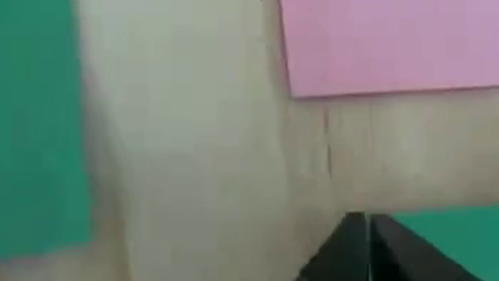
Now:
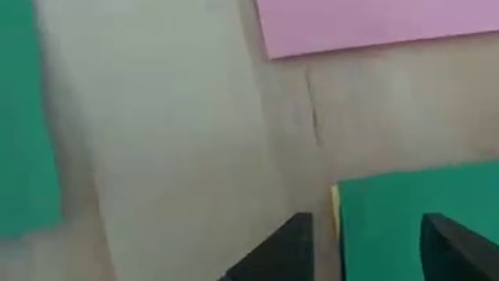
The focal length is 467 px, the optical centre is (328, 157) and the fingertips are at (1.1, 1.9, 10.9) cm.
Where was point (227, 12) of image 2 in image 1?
[255, 53]
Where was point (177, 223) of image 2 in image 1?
[195, 247]
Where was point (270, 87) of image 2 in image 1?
[290, 124]
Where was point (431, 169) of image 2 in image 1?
[430, 210]
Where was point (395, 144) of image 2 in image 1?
[399, 185]
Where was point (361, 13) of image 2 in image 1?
[377, 61]
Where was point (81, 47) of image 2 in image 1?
[120, 78]
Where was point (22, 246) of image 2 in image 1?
[42, 263]
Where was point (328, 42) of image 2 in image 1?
[347, 85]
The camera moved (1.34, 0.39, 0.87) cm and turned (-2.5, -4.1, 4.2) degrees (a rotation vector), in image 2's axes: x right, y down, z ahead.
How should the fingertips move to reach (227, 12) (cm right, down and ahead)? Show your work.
Match in image 1: (255, 53)
Lens distortion: small
Without the rotation = (255, 53) rotated by (2.5, 4.1, -4.2) degrees = (280, 37)
Disparity in x = 280 - 227 = 53 px
Pixels from centre = 280 - 328 = -48 px
Depth = (focal length · move right - pixels from centre · move ahead) / disparity = (467 · 1.34 - (-48) · 0.87) / 53 = (625.78 - (-41.76)) / 53 = 667.54 / 53 = 12.6 cm
Right of the camera = (x - centre x) · depth / focal length = (227 - 328) · 12.6 / 467 = -2.7 cm
Down from the camera = (y - centre y) · depth / focal length = (12 - 157) · 12.6 / 467 = -3.9 cm
From the fingertips = (right, down, depth) - fingertips = (-2.7, -3.9, 12.6) - (1.1, 1.9, 10.9) = (-3.8, -5.8, 1.7) cm
Between the fingers? no
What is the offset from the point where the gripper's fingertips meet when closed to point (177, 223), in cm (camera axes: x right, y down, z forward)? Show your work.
Match in image 1: (195, 247)
Lens distortion: small
Without the rotation = (195, 247) rotated by (2.5, 4.1, -4.2) degrees = (237, 233)
Disparity in x = 237 - 177 = 60 px
Pixels from centre = 237 - 328 = -91 px
Depth = (focal length · move right - pixels from centre · move ahead) / disparity = (467 · 1.34 - (-91) · 0.87) / 60 = (625.78 - (-79.17)) / 60 = 704.95 / 60 = 11.7 cm
Right of the camera = (x - centre x) · depth / focal length = (177 - 328) · 11.7 / 467 = -3.8 cm
Down from the camera = (y - centre y) · depth / focal length = (223 - 157) · 11.7 / 467 = 1.7 cm
From the fingertips = (right, down, depth) - fingertips = (-3.8, 1.7, 11.7) - (1.1, 1.9, 10.9) = (-4.9, -0.2, 0.8) cm
Between the fingers? maybe
